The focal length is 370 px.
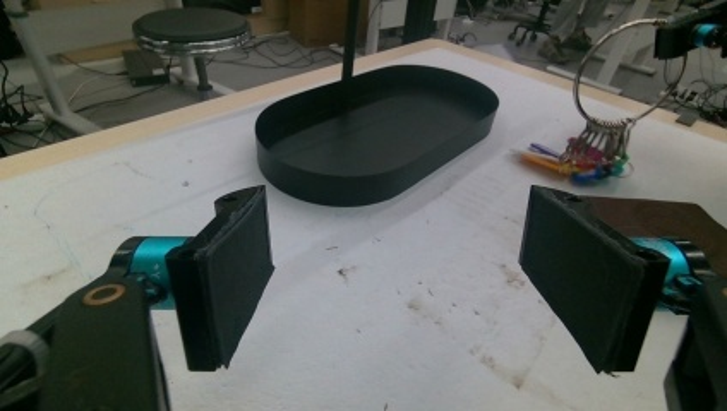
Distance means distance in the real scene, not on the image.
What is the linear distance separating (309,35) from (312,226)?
8.267 ft

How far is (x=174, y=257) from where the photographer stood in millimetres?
69

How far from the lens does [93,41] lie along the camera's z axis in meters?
1.457

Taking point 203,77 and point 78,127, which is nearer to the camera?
point 203,77

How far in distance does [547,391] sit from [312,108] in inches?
12.77

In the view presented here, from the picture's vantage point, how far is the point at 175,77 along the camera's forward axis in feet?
6.158

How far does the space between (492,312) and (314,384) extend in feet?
0.381

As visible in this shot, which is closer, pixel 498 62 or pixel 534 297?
pixel 534 297

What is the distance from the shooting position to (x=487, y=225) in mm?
294

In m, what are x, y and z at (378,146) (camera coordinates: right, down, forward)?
(0.014, -0.059, 0.373)

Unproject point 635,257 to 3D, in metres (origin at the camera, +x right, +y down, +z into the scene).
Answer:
(0.050, 0.010, 0.068)

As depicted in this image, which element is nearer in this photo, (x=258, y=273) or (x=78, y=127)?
(x=258, y=273)

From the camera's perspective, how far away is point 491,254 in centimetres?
27.0

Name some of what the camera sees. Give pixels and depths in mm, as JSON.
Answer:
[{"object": "tray", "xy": [378, 129], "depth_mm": 400}]

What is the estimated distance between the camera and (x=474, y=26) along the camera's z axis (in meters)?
3.264

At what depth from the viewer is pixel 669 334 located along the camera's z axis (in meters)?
0.229

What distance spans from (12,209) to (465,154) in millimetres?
374

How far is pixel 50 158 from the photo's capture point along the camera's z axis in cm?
33.2
